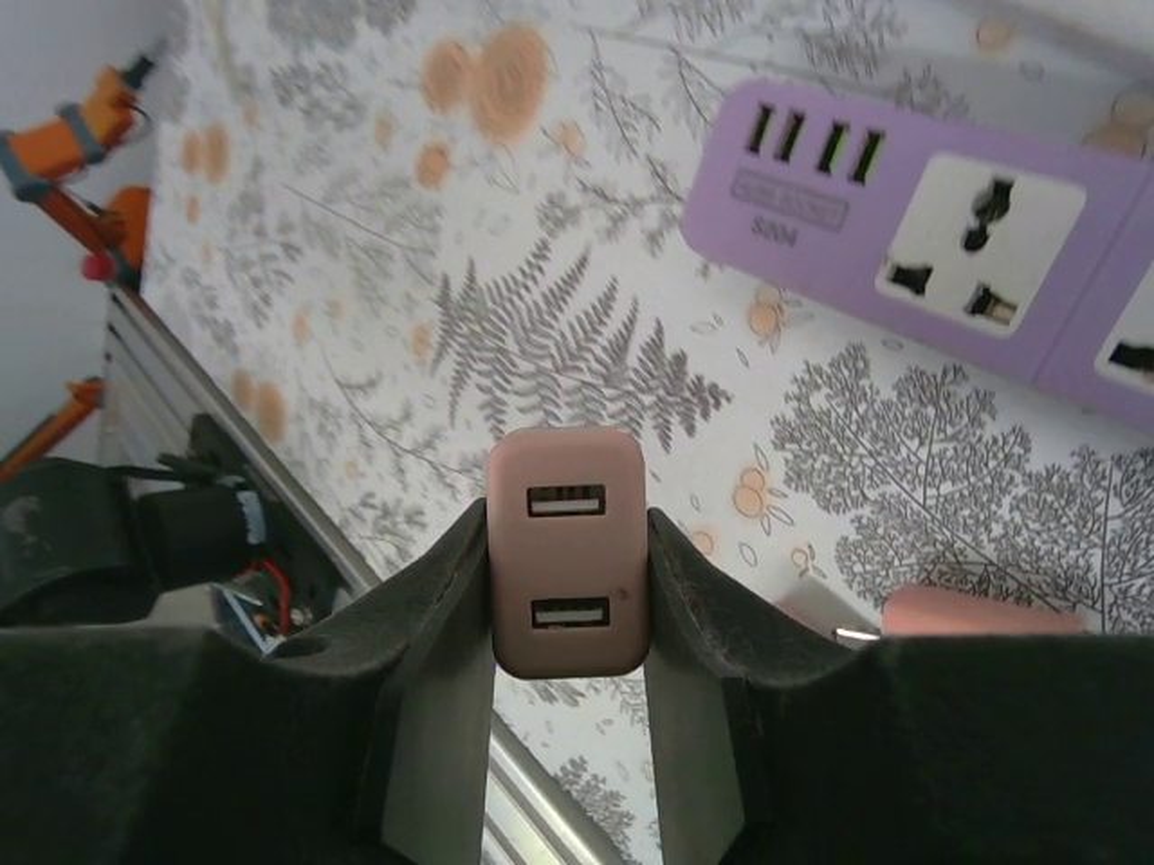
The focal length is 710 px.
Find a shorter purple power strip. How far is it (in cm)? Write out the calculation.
Pixel: (999, 247)
Edges: (911, 335), (990, 130)
Apparent size = sqrt((990 - 911)**2 + (335 - 130)**2) = 220 px
Real size ~ 4.8 cm
Depth = focal length * real size / apparent size = 710 * 4.8 / 220 = 15.5 cm
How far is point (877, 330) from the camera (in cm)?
20.4
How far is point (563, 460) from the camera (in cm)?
11.3
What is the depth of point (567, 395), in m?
0.285
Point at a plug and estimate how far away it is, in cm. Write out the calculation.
Pixel: (567, 521)
Edges: (564, 429), (570, 676)
Apparent size = sqrt((570 - 564)**2 + (676 - 429)**2) = 247 px
Real size ~ 4.0 cm
Depth = focal length * real size / apparent size = 710 * 4.0 / 247 = 11.5 cm
